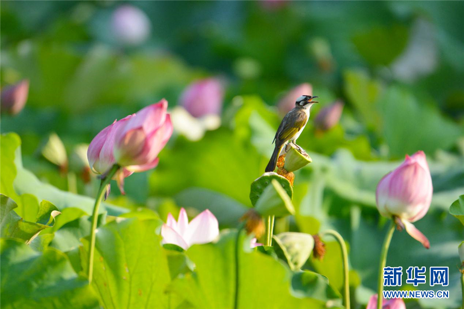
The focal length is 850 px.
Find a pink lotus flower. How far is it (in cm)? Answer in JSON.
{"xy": [407, 194], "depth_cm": 167.6}
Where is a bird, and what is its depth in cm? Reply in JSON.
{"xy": [291, 127], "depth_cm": 170.1}
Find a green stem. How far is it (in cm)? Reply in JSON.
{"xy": [96, 216], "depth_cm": 160.1}
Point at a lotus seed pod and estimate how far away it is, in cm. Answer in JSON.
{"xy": [265, 183], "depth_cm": 157.7}
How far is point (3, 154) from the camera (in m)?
2.045
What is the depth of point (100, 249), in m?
1.724
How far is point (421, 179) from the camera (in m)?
1.694
